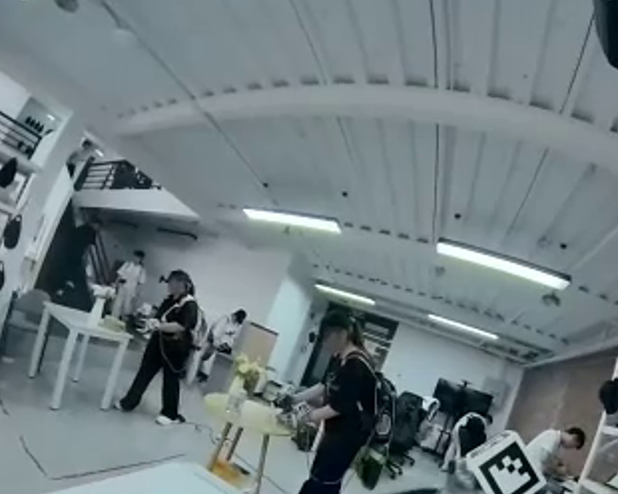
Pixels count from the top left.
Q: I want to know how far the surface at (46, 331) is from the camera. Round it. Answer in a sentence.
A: The distance between the lens and the surface at (46, 331) is 2.3m.
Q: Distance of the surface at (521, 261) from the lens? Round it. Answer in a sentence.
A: From the viewpoint of this photo, the surface at (521, 261) is 2.2m away.
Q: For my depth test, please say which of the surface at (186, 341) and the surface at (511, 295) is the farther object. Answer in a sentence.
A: Given the surface at (186, 341) and the surface at (511, 295), the farther one from the lens is the surface at (511, 295).
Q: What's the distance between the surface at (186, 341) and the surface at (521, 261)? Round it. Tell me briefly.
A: Straight-line distance, the surface at (186, 341) to the surface at (521, 261): 3.1m.
